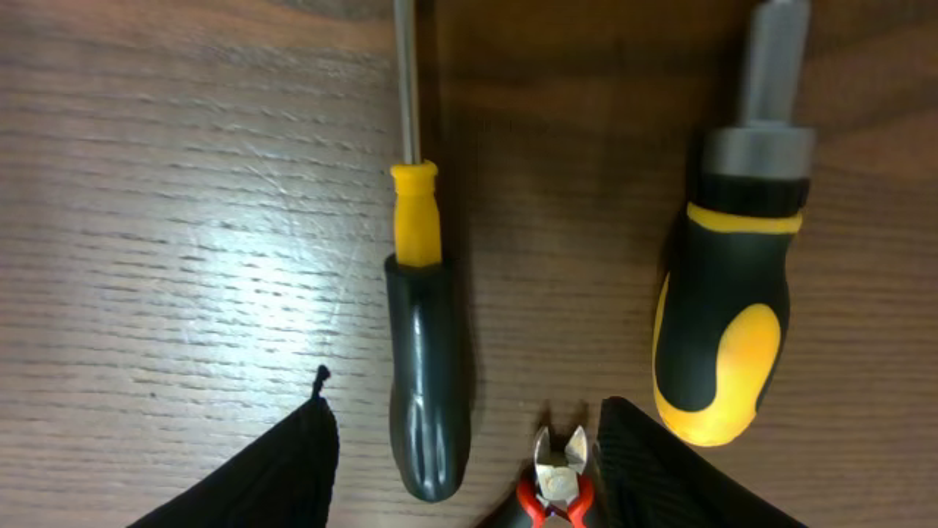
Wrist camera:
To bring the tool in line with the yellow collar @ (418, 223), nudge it left.
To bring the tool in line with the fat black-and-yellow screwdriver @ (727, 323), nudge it right.
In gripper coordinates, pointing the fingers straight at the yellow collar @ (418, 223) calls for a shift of 1.1 cm to the left and 3.3 cm up.
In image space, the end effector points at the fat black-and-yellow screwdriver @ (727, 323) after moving up.
